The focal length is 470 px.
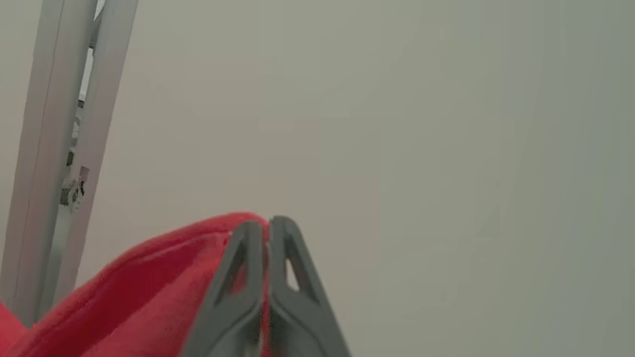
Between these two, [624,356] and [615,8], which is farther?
[624,356]

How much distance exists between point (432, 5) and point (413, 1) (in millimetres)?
13

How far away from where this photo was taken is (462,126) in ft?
1.066

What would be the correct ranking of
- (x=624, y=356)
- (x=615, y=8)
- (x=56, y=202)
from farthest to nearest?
(x=56, y=202) > (x=624, y=356) > (x=615, y=8)

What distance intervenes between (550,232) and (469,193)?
58mm

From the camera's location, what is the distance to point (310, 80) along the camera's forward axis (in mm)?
333

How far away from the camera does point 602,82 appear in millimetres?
308

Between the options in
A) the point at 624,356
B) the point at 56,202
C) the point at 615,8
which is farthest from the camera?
the point at 56,202

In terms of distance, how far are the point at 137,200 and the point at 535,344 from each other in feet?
1.053

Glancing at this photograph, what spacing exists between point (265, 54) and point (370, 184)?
0.120 m

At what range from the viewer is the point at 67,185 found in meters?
0.372

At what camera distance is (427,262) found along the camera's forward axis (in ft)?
1.135

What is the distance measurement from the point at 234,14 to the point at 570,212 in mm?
266

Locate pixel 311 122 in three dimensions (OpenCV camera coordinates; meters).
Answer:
(-0.006, -0.040, 0.338)

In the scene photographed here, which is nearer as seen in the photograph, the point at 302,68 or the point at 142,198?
the point at 302,68

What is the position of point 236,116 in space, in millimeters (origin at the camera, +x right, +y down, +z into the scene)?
(-61, -47, 345)

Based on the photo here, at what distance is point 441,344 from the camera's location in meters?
0.356

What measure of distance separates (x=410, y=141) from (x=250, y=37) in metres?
0.136

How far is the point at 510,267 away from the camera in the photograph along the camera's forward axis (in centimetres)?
33.9

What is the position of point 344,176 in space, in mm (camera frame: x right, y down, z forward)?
(18, -2, 342)

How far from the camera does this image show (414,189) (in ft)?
1.106

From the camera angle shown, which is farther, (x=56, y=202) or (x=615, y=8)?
(x=56, y=202)

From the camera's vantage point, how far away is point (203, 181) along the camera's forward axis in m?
0.358
